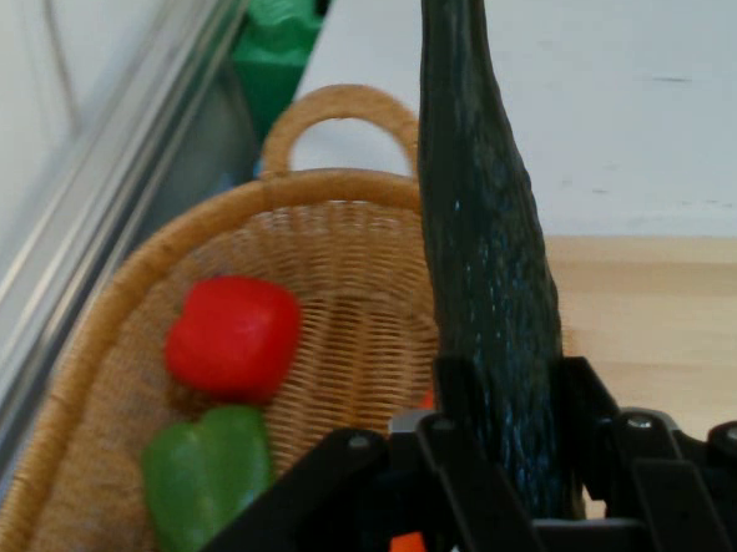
What's the distance from my viewpoint to the spot at 654,20? Answer: About 62.7 centimetres.
please estimate depth for the spot at 723,237 Answer: About 48.8 centimetres.
Estimate the real-world distance between the spot at 60,54 and the spot at 723,237. Answer: About 52.7 centimetres.
